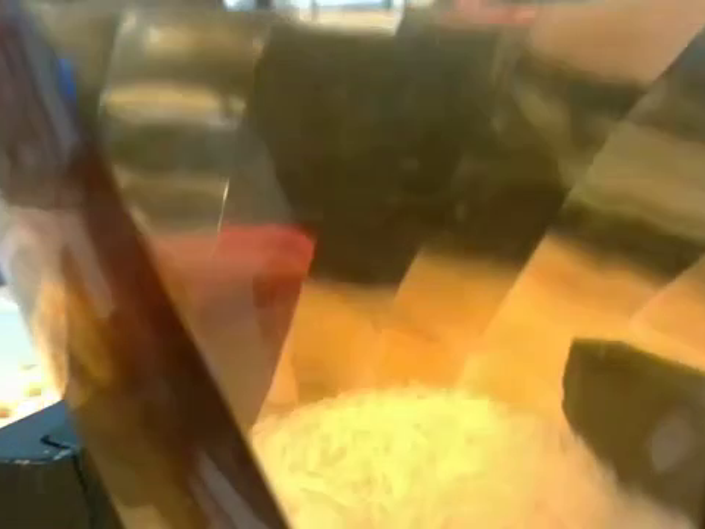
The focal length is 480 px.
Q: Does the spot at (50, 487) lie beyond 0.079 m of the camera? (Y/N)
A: N.
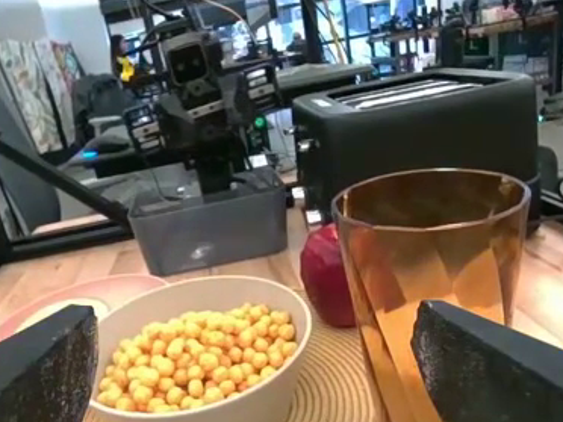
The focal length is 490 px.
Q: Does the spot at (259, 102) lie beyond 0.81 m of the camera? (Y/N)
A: N.
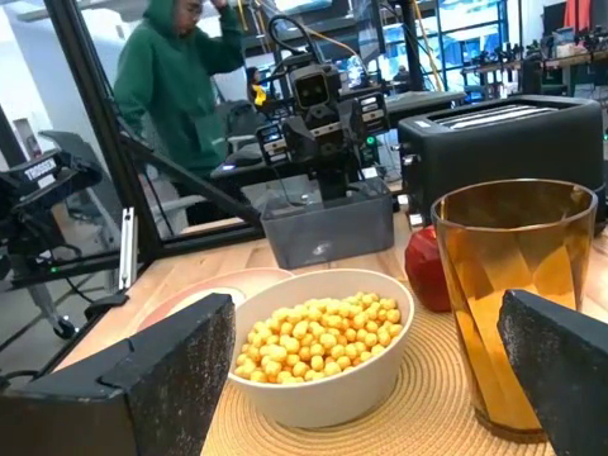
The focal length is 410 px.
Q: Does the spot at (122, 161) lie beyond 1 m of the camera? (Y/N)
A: N.
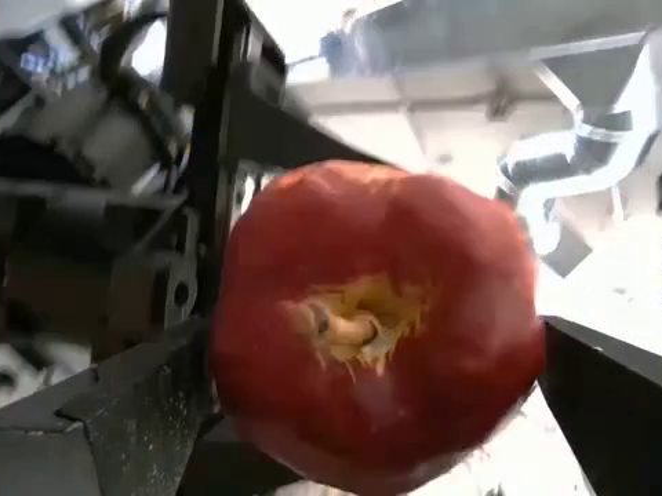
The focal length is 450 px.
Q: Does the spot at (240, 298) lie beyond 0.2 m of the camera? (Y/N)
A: N.
